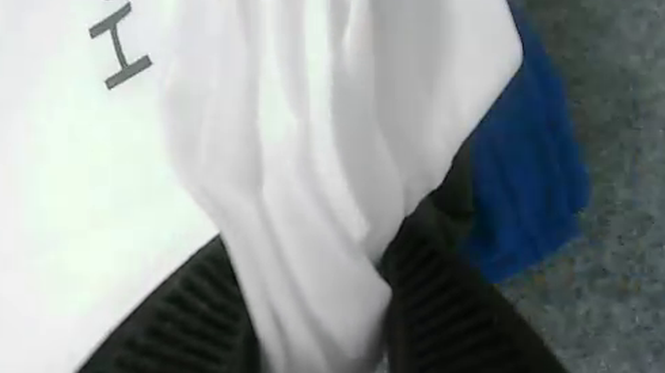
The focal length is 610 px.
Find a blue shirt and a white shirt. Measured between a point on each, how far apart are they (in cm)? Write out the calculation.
Blue shirt: at (529, 171), depth ≈ 19.7 cm
White shirt: at (277, 87), depth ≈ 10.8 cm
Offset across the image ≈ 7.1 cm
Depth offset = 19.7 - 10.8 = 8.9 cm
Straight-line distance = √(offset across the image² + depth offset²) = √(7.1² + 8.9²) = 11.4 cm
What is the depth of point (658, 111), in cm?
22.6
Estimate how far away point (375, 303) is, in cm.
10.4
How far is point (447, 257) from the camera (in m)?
0.11
